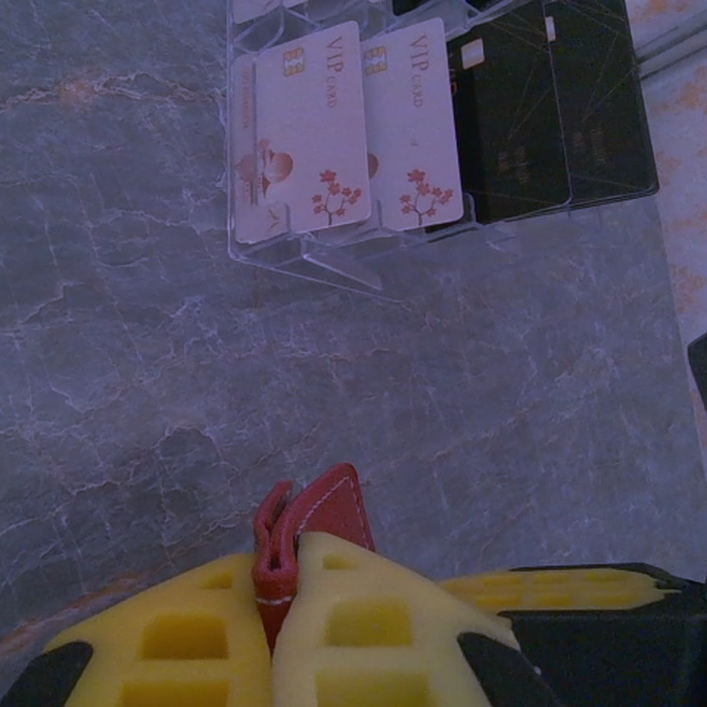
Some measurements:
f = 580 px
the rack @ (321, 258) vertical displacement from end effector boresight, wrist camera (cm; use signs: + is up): 0.5
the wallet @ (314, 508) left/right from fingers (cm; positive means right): 0.7
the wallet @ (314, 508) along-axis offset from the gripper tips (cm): 1.7
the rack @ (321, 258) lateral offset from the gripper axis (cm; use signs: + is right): 1.7
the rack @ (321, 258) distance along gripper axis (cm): 16.0
